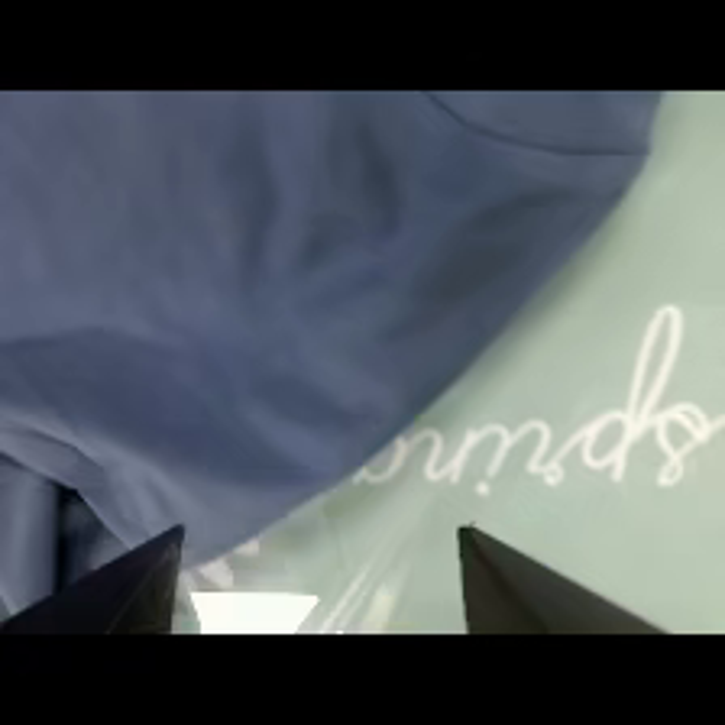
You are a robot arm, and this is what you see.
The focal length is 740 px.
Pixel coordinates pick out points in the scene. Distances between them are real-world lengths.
Measured point to point, the point at (438, 244) and the point at (296, 147) are 1.9 inches apart.
Between the point at (37, 263) and the point at (273, 234), the one closer to the camera is the point at (273, 234).
The camera is separated from the point at (438, 244) by 7.6 inches.
Seen from the camera, the point at (192, 260) lies at a depth of 9.0 inches.
The depth of the point at (529, 506) is 8.0 inches.
In this image, the depth of the point at (516, 529) is roughly 8.2 inches.
